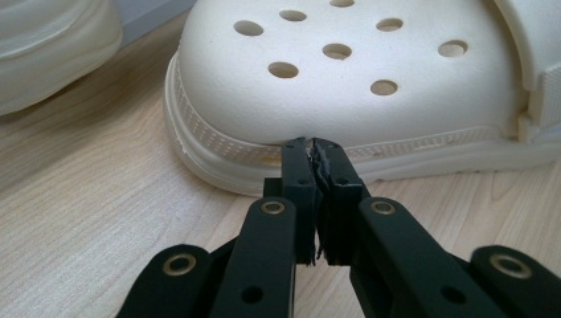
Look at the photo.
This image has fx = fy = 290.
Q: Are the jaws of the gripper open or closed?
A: Closed or nearly closed
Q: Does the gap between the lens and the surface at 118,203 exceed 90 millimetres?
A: yes
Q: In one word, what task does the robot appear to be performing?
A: Grasping
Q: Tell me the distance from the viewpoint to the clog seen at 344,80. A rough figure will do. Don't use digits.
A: one hundred nine millimetres
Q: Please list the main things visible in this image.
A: Two cream clogs, a black gripper and a wooden surface
